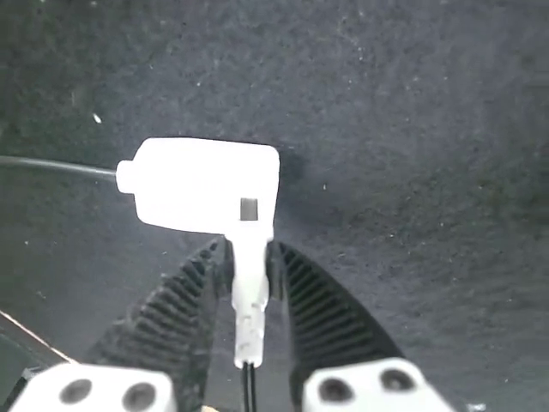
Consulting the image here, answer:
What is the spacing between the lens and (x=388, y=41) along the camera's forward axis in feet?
0.372

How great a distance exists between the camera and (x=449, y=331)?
0.186 meters

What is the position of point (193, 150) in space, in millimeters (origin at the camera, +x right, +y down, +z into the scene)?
(-27, -18, 136)

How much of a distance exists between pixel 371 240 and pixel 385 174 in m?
0.032

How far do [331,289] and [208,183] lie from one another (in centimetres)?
5.7

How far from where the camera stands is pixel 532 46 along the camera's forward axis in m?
0.110

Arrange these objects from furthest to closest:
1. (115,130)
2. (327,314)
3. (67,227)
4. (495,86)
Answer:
(67,227) → (115,130) → (495,86) → (327,314)

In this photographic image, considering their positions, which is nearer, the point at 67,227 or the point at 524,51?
the point at 524,51

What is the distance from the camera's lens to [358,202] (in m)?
0.149

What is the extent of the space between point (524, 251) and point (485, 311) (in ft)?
0.122

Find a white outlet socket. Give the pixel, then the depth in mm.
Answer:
(202,184), 136 mm

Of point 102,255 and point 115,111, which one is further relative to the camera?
point 102,255

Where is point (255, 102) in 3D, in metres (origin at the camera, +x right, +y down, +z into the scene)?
(-0.005, -0.033, 0.129)

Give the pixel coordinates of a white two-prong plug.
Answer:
[249, 291]

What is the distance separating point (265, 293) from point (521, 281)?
0.370 feet

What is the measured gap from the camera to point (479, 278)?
0.164 m

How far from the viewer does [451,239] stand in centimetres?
15.4

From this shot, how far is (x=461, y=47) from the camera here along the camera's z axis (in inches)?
4.42

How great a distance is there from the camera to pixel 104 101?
0.135 m
